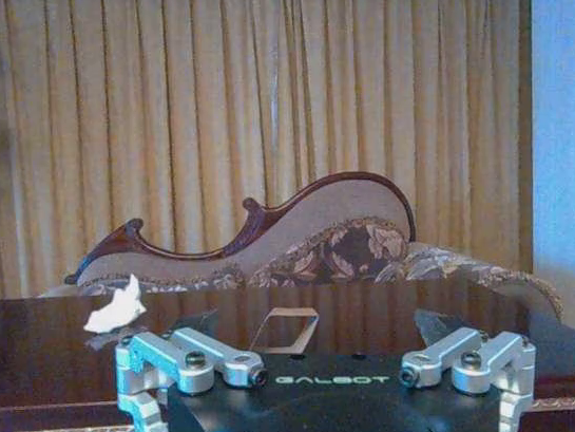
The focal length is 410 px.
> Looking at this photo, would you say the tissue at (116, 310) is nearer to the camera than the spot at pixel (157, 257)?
yes
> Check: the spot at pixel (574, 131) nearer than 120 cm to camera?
no
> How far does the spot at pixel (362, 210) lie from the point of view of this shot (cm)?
197.4
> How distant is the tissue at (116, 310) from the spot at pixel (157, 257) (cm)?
140.4
